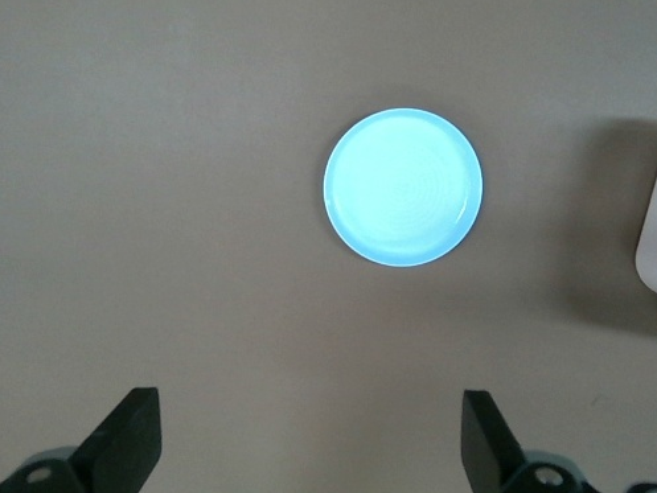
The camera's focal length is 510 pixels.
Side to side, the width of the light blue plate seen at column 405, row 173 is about 7.3 inches.
